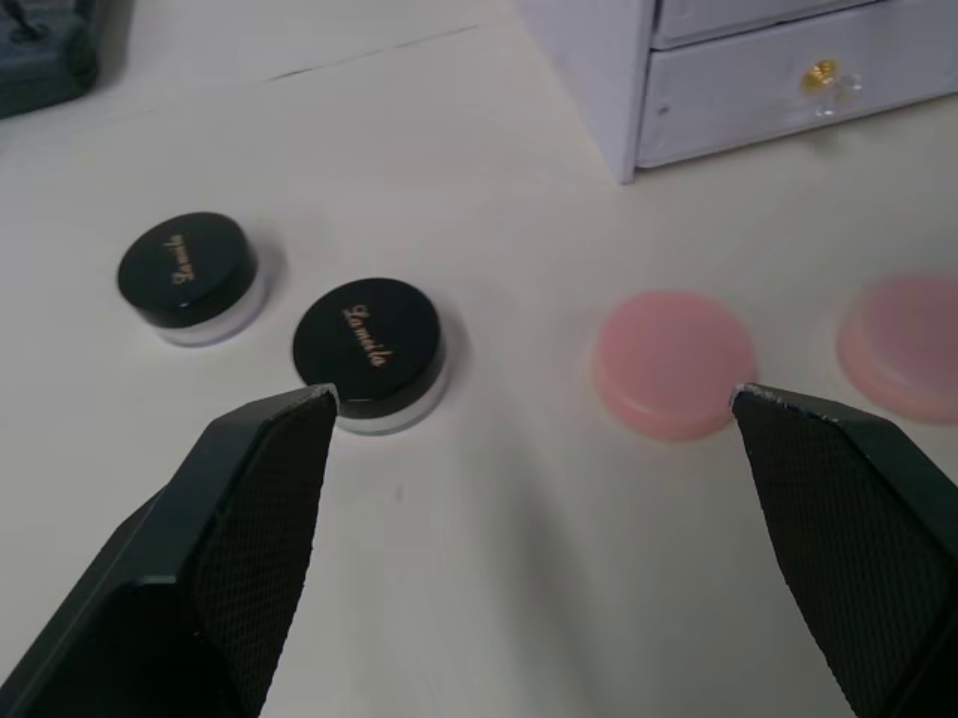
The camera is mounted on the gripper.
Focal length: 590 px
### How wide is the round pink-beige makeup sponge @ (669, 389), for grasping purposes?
approximately 5.3 cm

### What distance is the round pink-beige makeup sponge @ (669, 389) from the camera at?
approximately 19.2 cm

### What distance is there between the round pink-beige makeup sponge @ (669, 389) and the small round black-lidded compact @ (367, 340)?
approximately 10.1 cm

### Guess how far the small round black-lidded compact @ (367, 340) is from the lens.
approximately 19.8 cm

